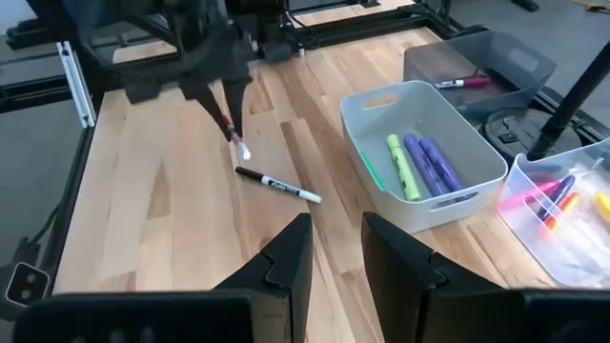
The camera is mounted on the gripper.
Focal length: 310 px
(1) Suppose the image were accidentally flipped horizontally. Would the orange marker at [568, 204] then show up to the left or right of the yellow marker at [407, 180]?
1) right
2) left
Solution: 2)
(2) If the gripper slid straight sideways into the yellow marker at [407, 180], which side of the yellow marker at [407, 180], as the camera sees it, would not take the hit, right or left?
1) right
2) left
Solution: 1)
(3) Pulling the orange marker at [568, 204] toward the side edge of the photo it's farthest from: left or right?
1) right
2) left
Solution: 2)
